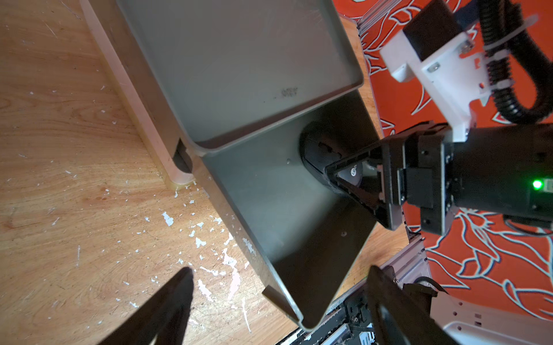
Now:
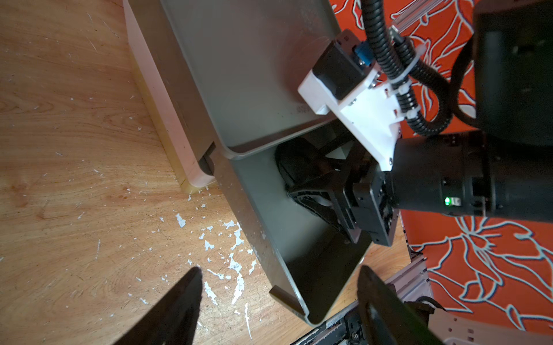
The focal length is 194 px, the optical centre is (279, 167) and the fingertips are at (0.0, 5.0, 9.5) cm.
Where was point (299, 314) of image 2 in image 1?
[293, 319]
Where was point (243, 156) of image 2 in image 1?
[217, 152]
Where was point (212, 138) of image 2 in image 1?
[178, 134]
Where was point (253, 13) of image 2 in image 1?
out of view
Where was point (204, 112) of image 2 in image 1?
[164, 102]
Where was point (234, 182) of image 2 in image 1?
[210, 181]
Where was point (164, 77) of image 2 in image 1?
[123, 64]
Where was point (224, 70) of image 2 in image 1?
[190, 48]
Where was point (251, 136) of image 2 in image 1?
[229, 127]
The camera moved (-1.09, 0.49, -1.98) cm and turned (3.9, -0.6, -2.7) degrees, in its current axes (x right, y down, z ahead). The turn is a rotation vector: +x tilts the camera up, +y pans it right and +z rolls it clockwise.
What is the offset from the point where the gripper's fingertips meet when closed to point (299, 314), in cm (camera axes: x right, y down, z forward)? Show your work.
In image 1: (293, 319)
Lens distortion: small
With the camera's turn undone = (293, 319) rotated by (-3.9, 0.6, 2.7) degrees = (288, 342)
Parallax in y = 342 - 314 = 28 px
Pixels from centre = 342 - 167 = 175 px
Depth = (focal length * move down - pixels from centre * move ahead) / parallax = (194 * 0.49 - 175 * (-1.98)) / 28 = (95.06 - (-346.5)) / 28 = 441.56 / 28 = 15.8 cm
Right of the camera ≈ 1.7 cm
Down from the camera ≈ 11.3 cm
Offset = (right, down, depth) - fingertips = (1.7, 11.3, 15.8) - (0.0, 5.0, 9.5) = (1.7, 6.3, 6.3) cm
Would the fingertips close on that exact spot? no
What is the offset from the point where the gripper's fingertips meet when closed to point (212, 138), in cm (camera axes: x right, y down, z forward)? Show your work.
In image 1: (178, 134)
Lens distortion: small
With the camera's turn undone = (178, 134) rotated by (-3.9, 0.6, 2.7) degrees = (183, 143)
Parallax in x = 183 - 212 = -29 px
Pixels from centre = 183 - 279 = -96 px
Depth = (focal length * move right - pixels from centre * move ahead) / parallax = (194 * (-1.09) - (-96) * (-1.98)) / (-29) = (-211.46 - 190.08) / (-29) = -401.54 / (-29) = 13.8 cm
Right of the camera ≈ -4.7 cm
Down from the camera ≈ -1.9 cm
Offset = (right, down, depth) - fingertips = (-4.7, -1.9, 13.8) - (0.0, 5.0, 9.5) = (-4.7, -6.9, 4.3) cm
Would the fingertips close on that exact spot? no
